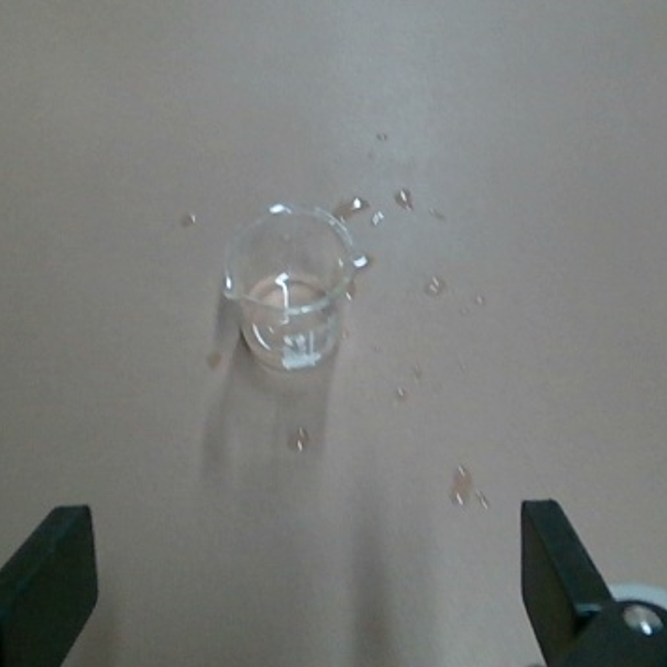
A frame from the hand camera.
Input: Teleop check — nudging the hand 10 centimeters forward, would it still be short of the cup at pixel (293, 263)? True or false?
Output: True.
Input: The cup at pixel (293, 263) left of the gripper? True or false?
Output: True.
